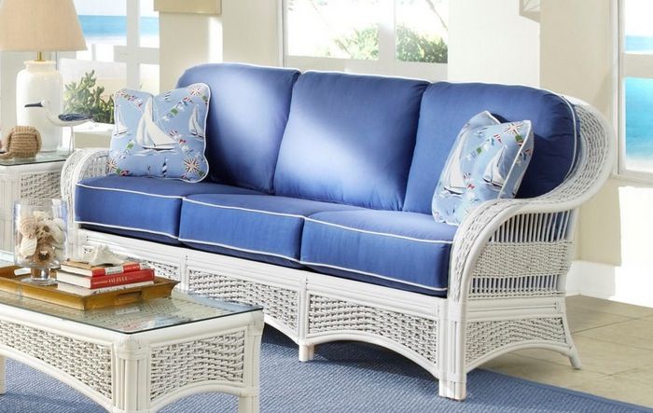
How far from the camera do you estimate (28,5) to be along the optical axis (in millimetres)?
5285

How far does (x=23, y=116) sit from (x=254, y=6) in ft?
4.58

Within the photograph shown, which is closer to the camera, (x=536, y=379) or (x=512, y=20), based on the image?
(x=536, y=379)

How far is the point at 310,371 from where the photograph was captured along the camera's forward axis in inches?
152

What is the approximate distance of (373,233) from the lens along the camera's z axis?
12.3 feet

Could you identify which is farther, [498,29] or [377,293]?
[498,29]

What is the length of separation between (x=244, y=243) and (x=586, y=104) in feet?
4.13

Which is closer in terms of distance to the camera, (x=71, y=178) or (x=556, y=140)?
(x=556, y=140)

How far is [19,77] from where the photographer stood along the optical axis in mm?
5480

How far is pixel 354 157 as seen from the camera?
4395mm

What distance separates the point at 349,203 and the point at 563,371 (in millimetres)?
1020

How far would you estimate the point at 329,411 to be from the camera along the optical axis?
343 cm

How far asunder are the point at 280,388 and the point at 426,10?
7.86ft

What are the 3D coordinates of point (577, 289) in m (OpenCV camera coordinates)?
(1.08, 0.36, 5.11)

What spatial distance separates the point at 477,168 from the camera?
3760 mm

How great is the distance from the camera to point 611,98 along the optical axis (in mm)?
4949

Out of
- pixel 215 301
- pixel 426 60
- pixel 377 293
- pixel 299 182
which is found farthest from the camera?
pixel 426 60

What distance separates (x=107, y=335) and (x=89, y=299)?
0.74ft

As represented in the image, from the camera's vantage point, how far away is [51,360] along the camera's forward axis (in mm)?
3006

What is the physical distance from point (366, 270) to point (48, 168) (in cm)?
193

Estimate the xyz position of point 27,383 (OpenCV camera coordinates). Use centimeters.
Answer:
(-92, 55, 366)

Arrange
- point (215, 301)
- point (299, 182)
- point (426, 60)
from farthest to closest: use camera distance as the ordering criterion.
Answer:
point (426, 60) > point (299, 182) > point (215, 301)

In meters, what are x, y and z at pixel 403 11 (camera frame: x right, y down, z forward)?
(0.36, -0.91, 5.57)
